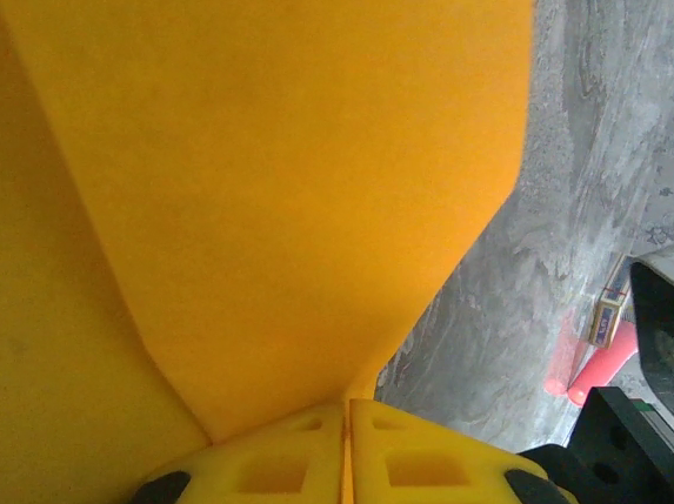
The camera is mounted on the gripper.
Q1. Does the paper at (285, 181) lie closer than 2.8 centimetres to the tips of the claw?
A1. No.

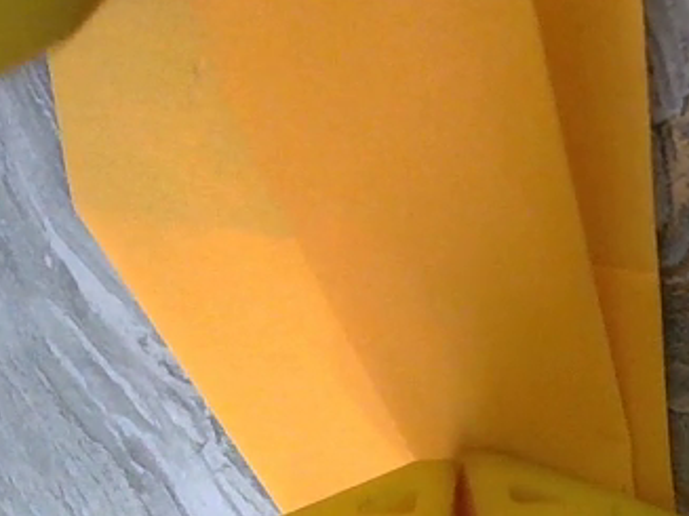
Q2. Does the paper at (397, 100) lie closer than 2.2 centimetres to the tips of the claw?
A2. No.

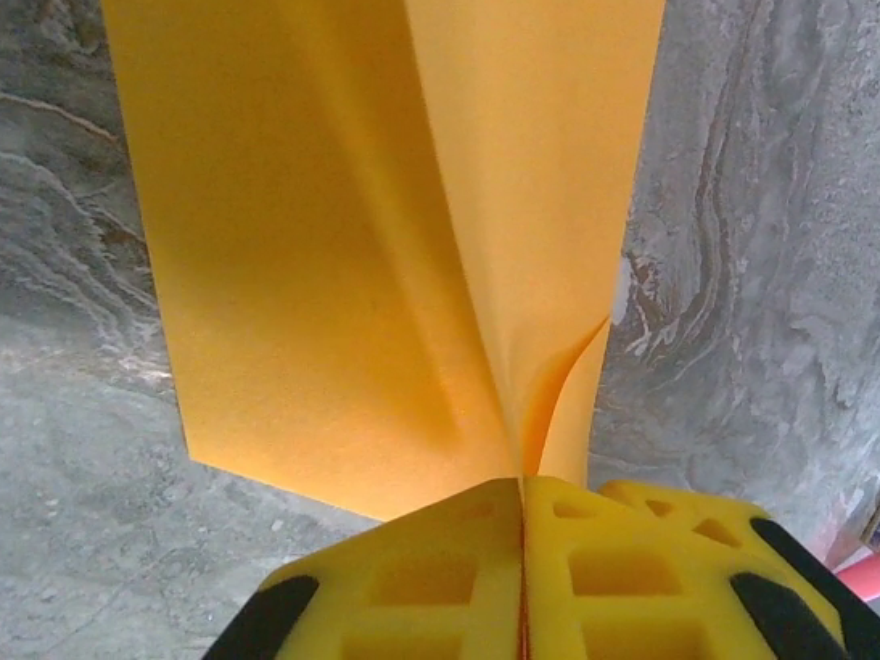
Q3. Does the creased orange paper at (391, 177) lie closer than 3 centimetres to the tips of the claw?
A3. No.

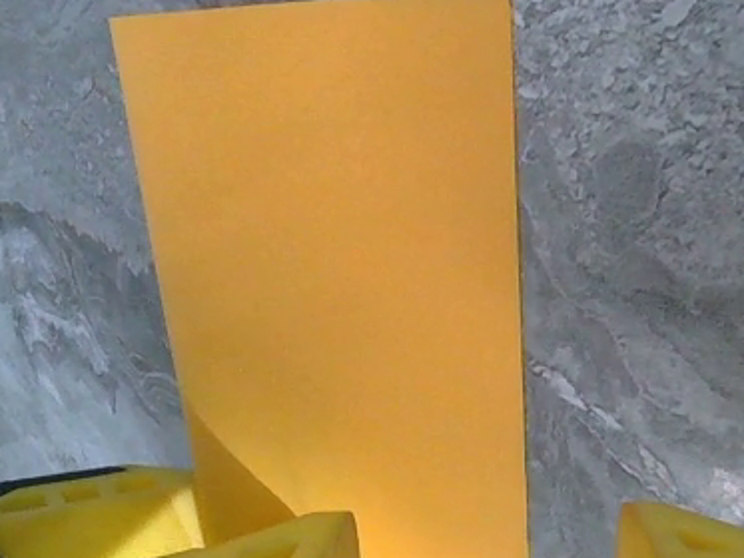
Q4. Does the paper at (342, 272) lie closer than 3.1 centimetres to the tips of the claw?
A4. No.

